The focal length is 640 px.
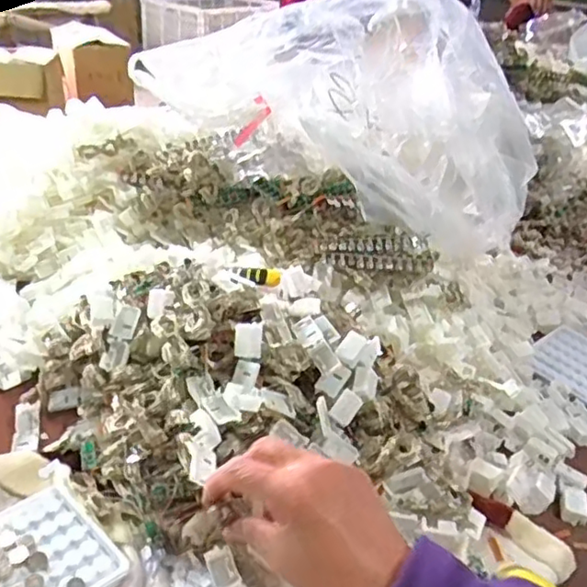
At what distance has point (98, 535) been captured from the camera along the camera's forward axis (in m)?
0.432

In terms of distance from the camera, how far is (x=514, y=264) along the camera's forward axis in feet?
2.665

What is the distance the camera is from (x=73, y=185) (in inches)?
30.50

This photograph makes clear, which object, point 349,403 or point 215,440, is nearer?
point 215,440

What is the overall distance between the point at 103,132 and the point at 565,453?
0.670 m

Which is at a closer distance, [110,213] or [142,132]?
[110,213]

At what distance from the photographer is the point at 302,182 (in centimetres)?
76.5

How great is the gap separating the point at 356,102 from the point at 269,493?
61.9cm

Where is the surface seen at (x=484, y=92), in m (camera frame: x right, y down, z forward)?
(0.213, -0.224, 0.715)

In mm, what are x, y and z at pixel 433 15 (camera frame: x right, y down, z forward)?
(151, -302, 696)

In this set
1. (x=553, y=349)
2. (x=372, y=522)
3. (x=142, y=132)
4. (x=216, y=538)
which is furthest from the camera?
(x=142, y=132)

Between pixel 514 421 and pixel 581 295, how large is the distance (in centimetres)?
30.6

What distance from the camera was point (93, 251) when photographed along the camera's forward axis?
0.716m

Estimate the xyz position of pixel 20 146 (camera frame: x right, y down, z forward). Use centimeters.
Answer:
(-37.3, -20.1, 87.3)

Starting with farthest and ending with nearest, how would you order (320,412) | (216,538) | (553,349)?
1. (553,349)
2. (320,412)
3. (216,538)

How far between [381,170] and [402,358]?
19.3 cm

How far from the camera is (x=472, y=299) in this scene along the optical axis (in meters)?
0.746

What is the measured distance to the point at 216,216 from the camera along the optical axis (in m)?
0.786

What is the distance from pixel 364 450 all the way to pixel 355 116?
52.1cm

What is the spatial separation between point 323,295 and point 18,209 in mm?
369

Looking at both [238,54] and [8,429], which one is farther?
[238,54]

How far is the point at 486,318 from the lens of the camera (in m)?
0.698

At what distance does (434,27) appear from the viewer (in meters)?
0.706
